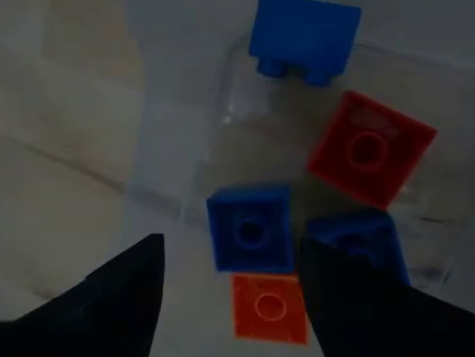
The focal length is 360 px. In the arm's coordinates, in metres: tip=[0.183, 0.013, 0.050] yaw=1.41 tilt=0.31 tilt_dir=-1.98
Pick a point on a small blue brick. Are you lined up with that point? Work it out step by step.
Small blue brick: pixel (247, 210)
Going straight down, the gripper lands at: (252, 212)
Gap right in the image ≈ -0.002 m
Gap up in the image ≈ 0.000 m
Image right, in the arm's axes = (cos(yaw), sin(yaw)) = (cos(1.41), sin(1.41)) = (0.160, 0.987)
Image up, in the arm's axes = (-sin(yaw), cos(yaw)) = (-0.987, 0.160)
Move = gap right · image right + gap up · image up = -0.002 · (0.160, 0.987) + 0.000 · (-0.987, 0.160) = (0.000, -0.002) m
New position = tip + move = (0.183, 0.013) + (0.000, -0.002) = (0.183, 0.011) m
Length of the move = √(0.000² + (-0.002)²) = 0.002 m
Lined up (within 0.02 m)? 0.002 < 0.02, so yes
